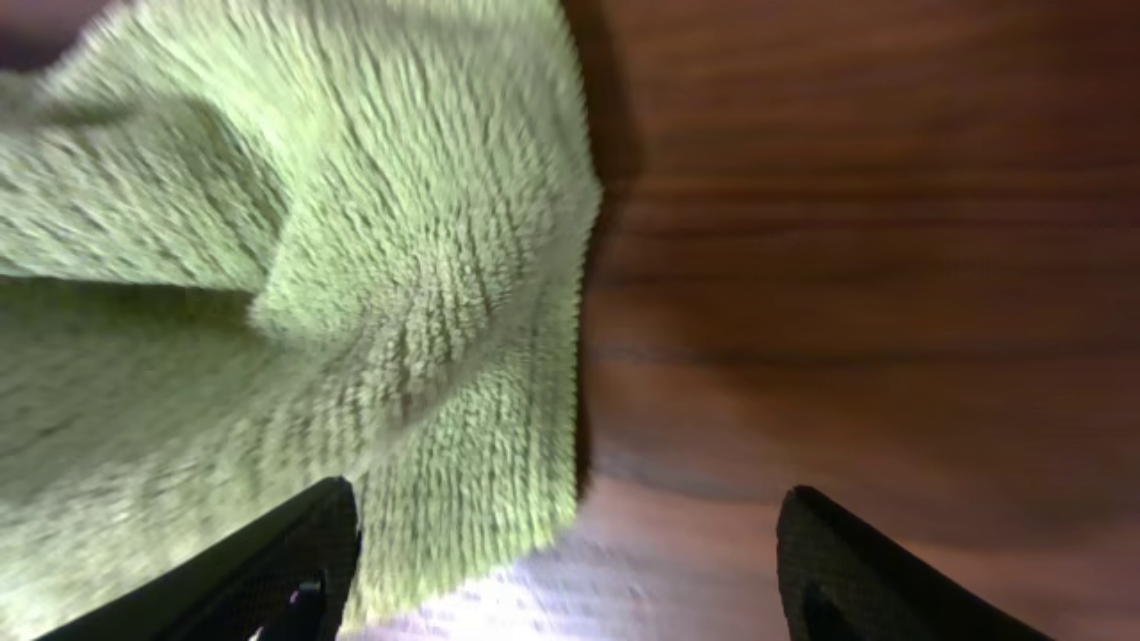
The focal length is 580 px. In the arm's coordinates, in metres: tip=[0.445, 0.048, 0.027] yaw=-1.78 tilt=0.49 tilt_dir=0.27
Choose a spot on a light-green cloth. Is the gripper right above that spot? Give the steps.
Light-green cloth: pixel (298, 186)
Where the gripper would land: (602, 474)
Gap right in the image ≈ -0.070 m
Gap up in the image ≈ 0.065 m
Image right, in the arm's axes = (cos(yaw), sin(yaw)) = (cos(-1.78), sin(-1.78)) = (-0.208, -0.978)
Image up, in the arm's axes = (-sin(yaw), cos(yaw)) = (0.978, -0.208)
Move = gap right × image right + gap up × image up = -0.070 × (-0.208, -0.978) + 0.065 × (0.978, -0.208) = (0.078, 0.055) m
New position = tip + move = (0.445, 0.048) + (0.078, 0.055) = (0.523, 0.103) m
Distance to move = √(0.078² + 0.055²) = 0.095 m
Lined up (within 0.02 m)? 0.095 ≥ 0.02, so no
